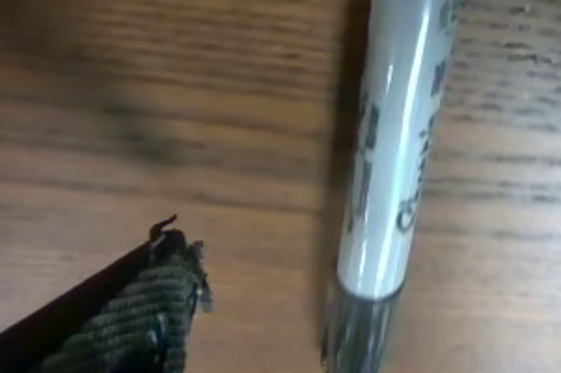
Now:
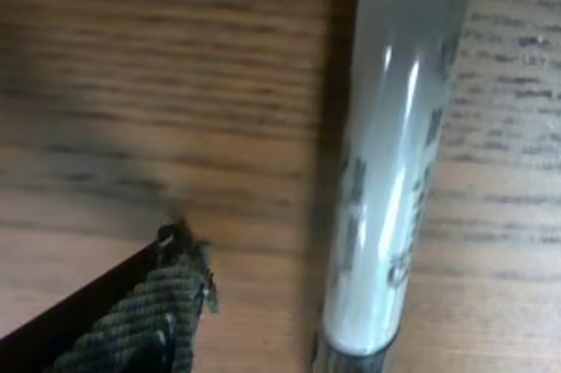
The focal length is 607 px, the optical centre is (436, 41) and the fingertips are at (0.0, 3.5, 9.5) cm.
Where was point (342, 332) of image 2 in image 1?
[354, 281]
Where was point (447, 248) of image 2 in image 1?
[449, 207]
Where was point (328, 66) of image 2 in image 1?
[346, 32]
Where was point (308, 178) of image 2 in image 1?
[327, 137]
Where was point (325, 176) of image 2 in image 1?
[341, 136]
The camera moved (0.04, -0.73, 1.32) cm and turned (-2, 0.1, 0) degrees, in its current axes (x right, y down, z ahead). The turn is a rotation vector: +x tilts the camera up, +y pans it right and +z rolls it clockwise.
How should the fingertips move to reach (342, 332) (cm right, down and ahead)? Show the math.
Match in image 1: (354, 281)
Lens distortion: small
Without the rotation = (354, 281) rotated by (2, -0.1, 0) degrees = (354, 257)
Disparity in y = 257 - 332 = -75 px
Pixels from centre = 257 - 41 = 216 px
Depth = (focal length * move down - pixels from centre * move ahead) / disparity = (607 * (-0.73) - 216 * 1.32) / (-75) = (-443.11 - 285.12) / (-75) = -728.23 / (-75) = 9.7 cm
Right of the camera = (x - centre x) * depth / focal length = (342 - 436) * 9.7 / 607 = -1.5 cm
Down from the camera = (y - centre y) * depth / focal length = (332 - 41) * 9.7 / 607 = 4.7 cm
From the fingertips = (right, down, depth) - fingertips = (-1.5, 4.7, 9.7) - (0.0, 3.5, 9.5) = (-1.5, 1.2, 0.2) cm
Between the fingers? maybe
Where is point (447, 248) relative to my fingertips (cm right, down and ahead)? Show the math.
Match in image 1: (449, 207)
Lens distortion: small
Without the rotation = (449, 207) rotated by (2, -0.1, 0) degrees = (448, 184)
Disparity in y = 184 - 248 = -64 px
Pixels from centre = 184 - 41 = 143 px
Depth = (focal length * move down - pixels from centre * move ahead) / disparity = (607 * (-0.73) - 143 * 1.32) / (-64) = (-443.11 - 188.76) / (-64) = -631.87 / (-64) = 9.9 cm
Right of the camera = (x - centre x) * depth / focal length = (447 - 436) * 9.9 / 607 = 0.2 cm
Down from the camera = (y - centre y) * depth / focal length = (248 - 41) * 9.9 / 607 = 3.4 cm
From the fingertips = (right, down, depth) - fingertips = (0.2, 3.4, 9.9) - (0.0, 3.5, 9.5) = (0.2, -0.1, 0.4) cm
Between the fingers? yes
